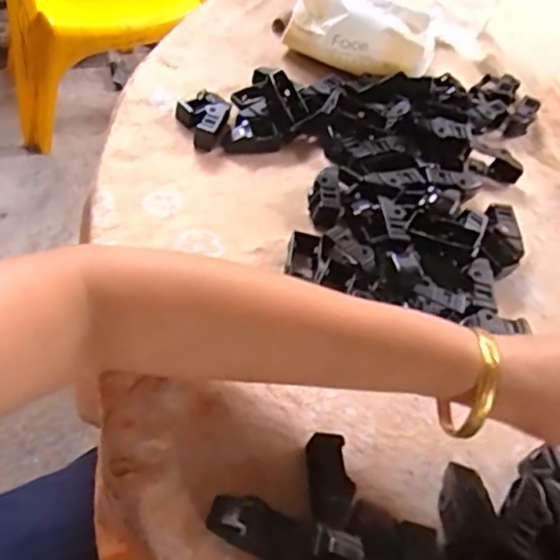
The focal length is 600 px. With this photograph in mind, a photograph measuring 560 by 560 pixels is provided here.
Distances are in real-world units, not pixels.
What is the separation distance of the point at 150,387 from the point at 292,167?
23.8cm

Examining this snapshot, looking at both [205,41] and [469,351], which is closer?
[469,351]

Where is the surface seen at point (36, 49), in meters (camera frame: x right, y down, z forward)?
(-0.584, -0.554, 1.319)

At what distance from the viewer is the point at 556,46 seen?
0.728 meters

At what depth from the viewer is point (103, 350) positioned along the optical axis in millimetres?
306

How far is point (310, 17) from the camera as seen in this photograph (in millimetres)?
592

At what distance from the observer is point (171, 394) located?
0.368 metres

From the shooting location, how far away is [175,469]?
345 millimetres

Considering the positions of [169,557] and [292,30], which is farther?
[292,30]

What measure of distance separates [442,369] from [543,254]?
24.6 cm

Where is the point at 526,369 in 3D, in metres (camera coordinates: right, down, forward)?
(0.114, 0.041, 0.311)

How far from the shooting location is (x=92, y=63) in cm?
168.3

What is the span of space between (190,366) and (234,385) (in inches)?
2.24

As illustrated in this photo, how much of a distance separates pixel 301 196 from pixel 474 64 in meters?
0.313

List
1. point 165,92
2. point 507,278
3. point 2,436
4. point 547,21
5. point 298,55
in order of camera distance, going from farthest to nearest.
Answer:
1. point 2,436
2. point 547,21
3. point 298,55
4. point 165,92
5. point 507,278

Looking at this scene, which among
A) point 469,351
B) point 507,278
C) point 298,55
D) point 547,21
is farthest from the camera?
point 547,21

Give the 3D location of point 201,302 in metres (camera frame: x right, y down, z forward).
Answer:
(-0.042, 0.011, 0.310)

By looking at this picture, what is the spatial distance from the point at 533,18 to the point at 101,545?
2.465 ft

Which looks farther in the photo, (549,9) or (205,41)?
(549,9)

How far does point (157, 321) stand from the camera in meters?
0.308

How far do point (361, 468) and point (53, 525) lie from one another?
13.00 inches

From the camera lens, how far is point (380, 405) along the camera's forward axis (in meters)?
0.399

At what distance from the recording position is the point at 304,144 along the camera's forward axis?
53.3 cm
